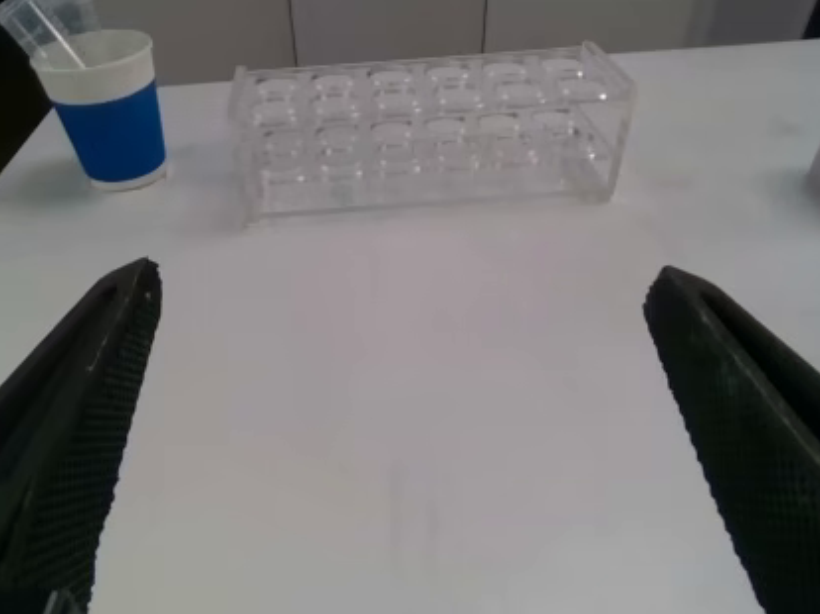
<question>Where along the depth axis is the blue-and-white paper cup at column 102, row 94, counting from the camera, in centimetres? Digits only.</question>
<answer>40.5</answer>
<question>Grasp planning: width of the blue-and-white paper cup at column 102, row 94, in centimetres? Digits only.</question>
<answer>6.5</answer>
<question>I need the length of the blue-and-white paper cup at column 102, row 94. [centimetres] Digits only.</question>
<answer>10.8</answer>
